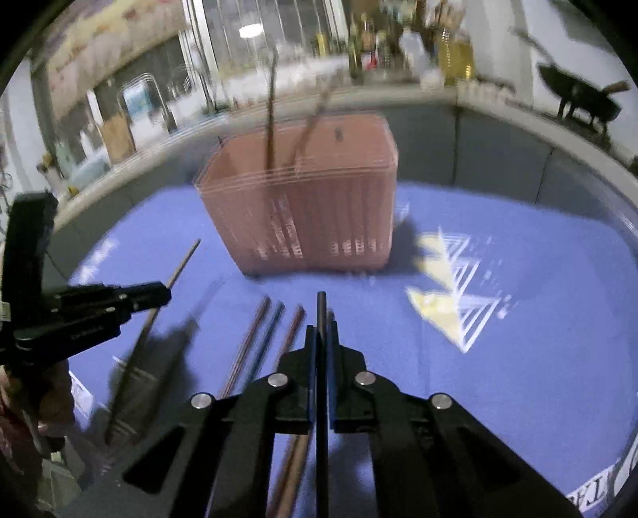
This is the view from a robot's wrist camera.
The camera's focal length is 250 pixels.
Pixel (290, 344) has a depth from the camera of 18.7 centimeters.
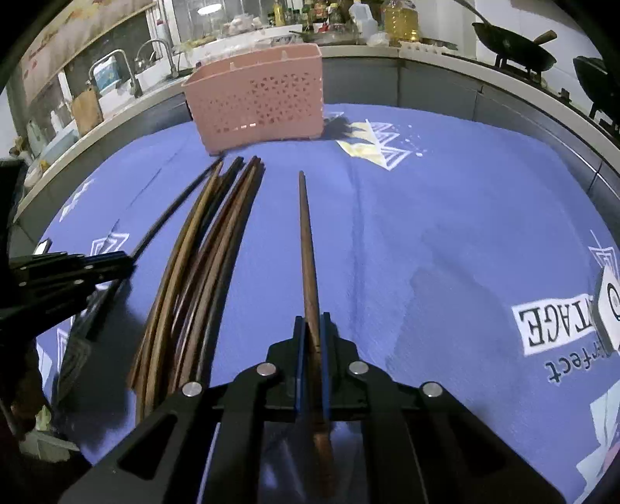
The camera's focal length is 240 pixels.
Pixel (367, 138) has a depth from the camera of 24.9 centimeters.
